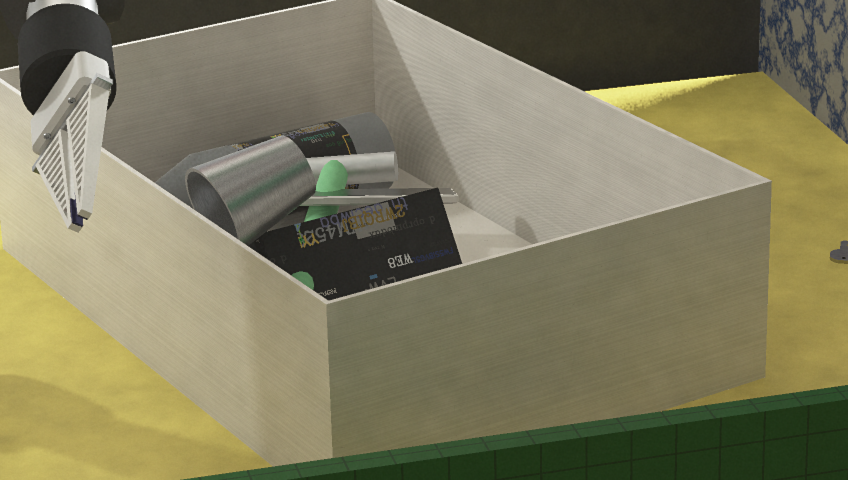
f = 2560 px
[INFO] distance camera to the cup located at (251, 187): 2.00 metres
[INFO] the key located at (840, 253)/point (599, 50) closer to camera: The key located at (840, 253)
[INFO] point (371, 331) depth estimate: 1.82 metres
[INFO] depth to point (57, 239): 2.21 metres
[INFO] the cup located at (251, 187) → the key located at (840, 253) length: 0.57 metres
[INFO] camera distance point (329, 174) minus point (362, 362): 0.44 metres
[INFO] point (18, 183) depth from viewpoint: 2.26 metres
